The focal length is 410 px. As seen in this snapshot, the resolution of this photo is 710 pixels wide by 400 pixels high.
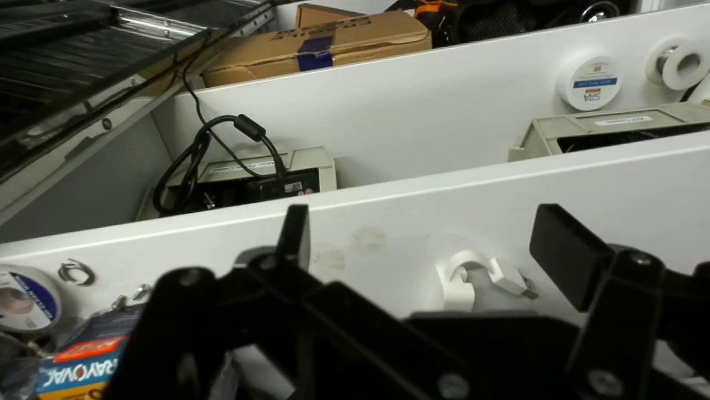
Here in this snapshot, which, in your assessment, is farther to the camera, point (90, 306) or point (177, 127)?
point (177, 127)

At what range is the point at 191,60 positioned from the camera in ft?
1.779

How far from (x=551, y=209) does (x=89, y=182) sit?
38.6cm

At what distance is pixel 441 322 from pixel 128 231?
203 mm

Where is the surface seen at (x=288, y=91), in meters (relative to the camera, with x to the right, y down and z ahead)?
(-0.082, -0.133, 0.492)

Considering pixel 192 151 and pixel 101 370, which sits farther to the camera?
pixel 192 151

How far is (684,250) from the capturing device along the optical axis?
0.730 ft

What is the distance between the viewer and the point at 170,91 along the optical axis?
1.566ft

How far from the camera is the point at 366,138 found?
51.7 cm

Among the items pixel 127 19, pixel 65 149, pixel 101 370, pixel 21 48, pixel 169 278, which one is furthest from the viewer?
pixel 127 19

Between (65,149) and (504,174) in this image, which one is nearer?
(504,174)

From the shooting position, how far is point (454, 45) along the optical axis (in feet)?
1.707

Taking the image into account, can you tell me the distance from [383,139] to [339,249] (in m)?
0.322

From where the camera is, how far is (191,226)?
21.4 cm

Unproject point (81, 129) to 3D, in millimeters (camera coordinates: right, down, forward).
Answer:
(-215, -57, 319)

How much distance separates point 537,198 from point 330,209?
105 millimetres

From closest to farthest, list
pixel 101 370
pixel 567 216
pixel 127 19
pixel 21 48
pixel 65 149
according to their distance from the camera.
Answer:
pixel 567 216, pixel 101 370, pixel 65 149, pixel 21 48, pixel 127 19

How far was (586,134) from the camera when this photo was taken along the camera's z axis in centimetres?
37.4

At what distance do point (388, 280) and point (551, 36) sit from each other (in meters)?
0.381

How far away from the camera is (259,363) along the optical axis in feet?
0.812

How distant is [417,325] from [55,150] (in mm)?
312

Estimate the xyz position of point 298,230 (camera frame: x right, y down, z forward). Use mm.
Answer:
(-19, 10, 135)

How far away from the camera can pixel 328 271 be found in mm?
222
